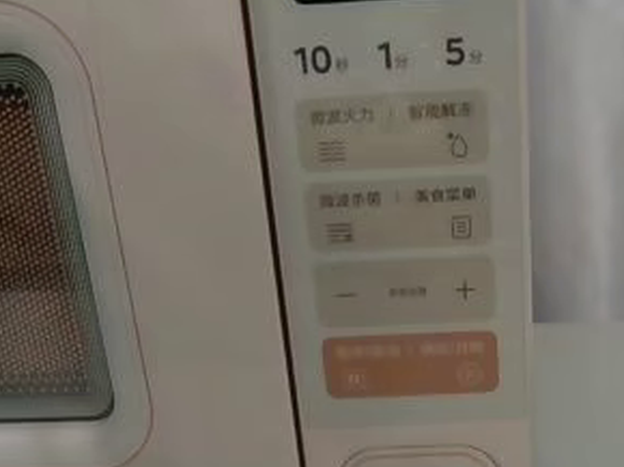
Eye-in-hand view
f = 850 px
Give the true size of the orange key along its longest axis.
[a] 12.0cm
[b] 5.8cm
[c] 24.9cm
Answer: [b] 5.8cm
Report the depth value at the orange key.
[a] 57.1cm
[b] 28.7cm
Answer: [b] 28.7cm
